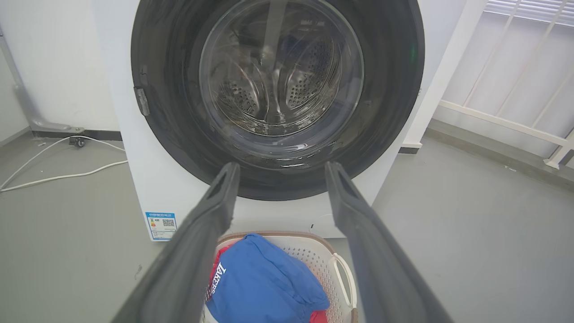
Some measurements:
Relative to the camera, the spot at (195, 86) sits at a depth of 40.1 cm.
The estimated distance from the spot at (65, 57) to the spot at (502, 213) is 196.9 cm.
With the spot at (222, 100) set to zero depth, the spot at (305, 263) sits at 12.8 cm.
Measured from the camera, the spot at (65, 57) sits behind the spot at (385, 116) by 38.4 cm.
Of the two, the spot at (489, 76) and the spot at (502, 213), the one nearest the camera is the spot at (502, 213).
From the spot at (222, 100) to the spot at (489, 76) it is 194.1 cm.
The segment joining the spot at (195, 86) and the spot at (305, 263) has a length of 49.4 cm.
